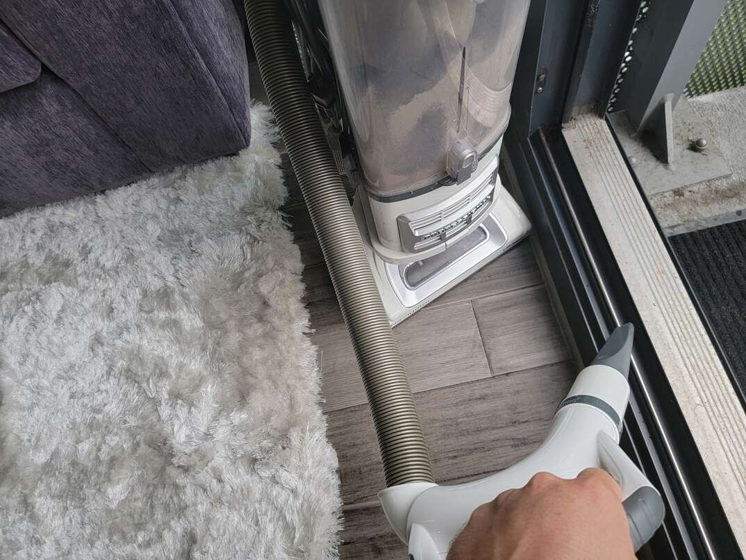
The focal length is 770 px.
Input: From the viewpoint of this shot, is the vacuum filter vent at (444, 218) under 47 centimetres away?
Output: Nope.
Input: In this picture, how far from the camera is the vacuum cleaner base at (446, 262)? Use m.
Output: Depth: 1.255 metres.
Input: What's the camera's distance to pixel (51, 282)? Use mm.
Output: 1400 millimetres from the camera.
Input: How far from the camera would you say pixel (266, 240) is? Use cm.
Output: Around 135.8 centimetres.
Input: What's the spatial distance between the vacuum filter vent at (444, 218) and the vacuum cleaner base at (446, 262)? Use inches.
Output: Straight line: 7.6 inches.
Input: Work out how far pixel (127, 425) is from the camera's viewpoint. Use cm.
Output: Depth: 126.4 centimetres.
